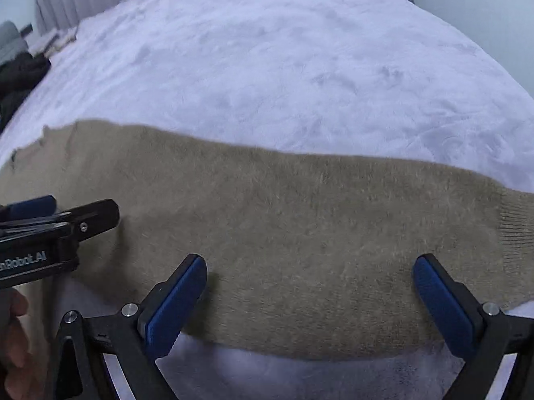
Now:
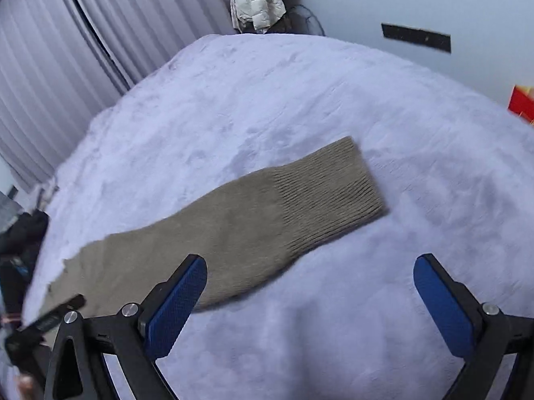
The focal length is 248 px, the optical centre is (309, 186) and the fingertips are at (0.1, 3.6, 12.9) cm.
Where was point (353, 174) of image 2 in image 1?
out of view
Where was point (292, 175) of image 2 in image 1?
[519, 208]
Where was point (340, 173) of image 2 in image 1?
out of view
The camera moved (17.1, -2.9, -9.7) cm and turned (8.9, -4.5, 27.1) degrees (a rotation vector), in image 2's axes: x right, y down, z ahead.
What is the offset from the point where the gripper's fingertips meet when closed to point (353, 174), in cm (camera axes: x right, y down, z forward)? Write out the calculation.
Same point in image 1: out of view, so can't triangulate
Estimated depth ≈ 19.5 cm
Right of the camera = (x − centre x) × depth / focal length = (353 − 309) × 19.5 / 248 = 3.5 cm
Down from the camera = (y − centre y) × depth / focal length = (174 − 186) × 19.5 / 248 = -0.9 cm
From the fingertips = (right, down, depth) − fingertips = (3.5, -0.9, 19.5) − (0.1, 3.6, 12.9) = (3.4, -4.5, 6.6) cm
Is that point where the fingertips would close? no
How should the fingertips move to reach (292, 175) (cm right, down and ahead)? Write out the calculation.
Same point in image 1: (519, 208)
Lens distortion: too large to triangulate
Estimated depth ≈ 21.3 cm
Right of the camera = (x − centre x) × depth / focal length = (292 − 309) × 21.3 / 248 = -1.5 cm
Down from the camera = (y − centre y) × depth / focal length = (175 − 186) × 21.3 / 248 = -0.9 cm
From the fingertips = (right, down, depth) − fingertips = (-1.5, -0.9, 21.3) − (0.1, 3.6, 12.9) = (-1.6, -4.5, 8.4) cm
Is that point where the fingertips would close? no
